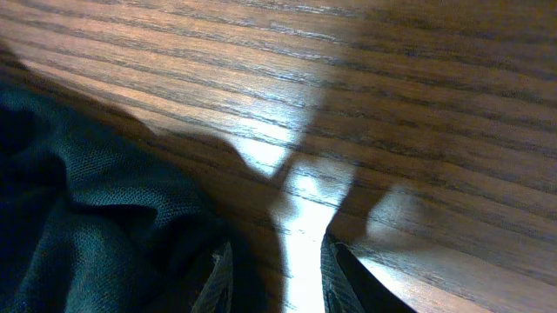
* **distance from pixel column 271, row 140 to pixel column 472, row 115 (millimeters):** 53
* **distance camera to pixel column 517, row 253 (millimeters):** 75
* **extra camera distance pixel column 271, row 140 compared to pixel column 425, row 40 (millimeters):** 23
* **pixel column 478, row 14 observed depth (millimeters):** 60
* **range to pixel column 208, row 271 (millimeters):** 73
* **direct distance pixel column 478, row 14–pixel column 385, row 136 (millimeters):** 33
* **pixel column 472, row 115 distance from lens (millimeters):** 67
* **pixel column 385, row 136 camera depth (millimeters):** 76
